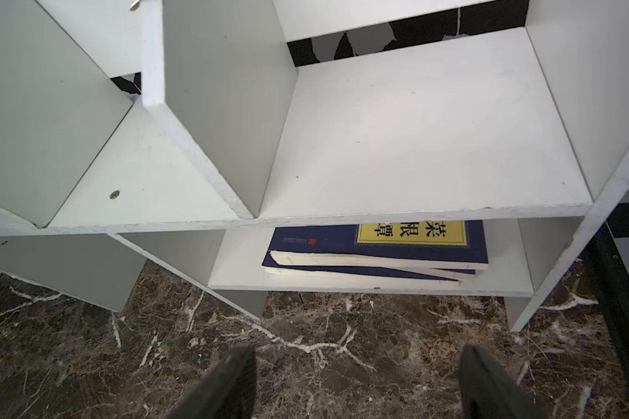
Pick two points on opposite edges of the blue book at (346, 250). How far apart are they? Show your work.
Real span ~ 18.4 cm
Edges: (269, 251), (486, 249)
Span in pixels = sqrt((486 - 269)**2 + (251 - 249)**2) = 217 px
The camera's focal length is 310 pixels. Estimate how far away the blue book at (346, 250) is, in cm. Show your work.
Distance from the camera = focal length * real span / span in pixels = 310 * 18.4 / 217 = 26.3 cm
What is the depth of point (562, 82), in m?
0.17
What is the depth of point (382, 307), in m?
0.39
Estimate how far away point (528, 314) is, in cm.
29.0
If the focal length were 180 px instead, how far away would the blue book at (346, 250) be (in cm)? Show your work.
Distance from the camera = focal length * real span / span in pixels = 180 * 18.4 / 217 = 15.3 cm
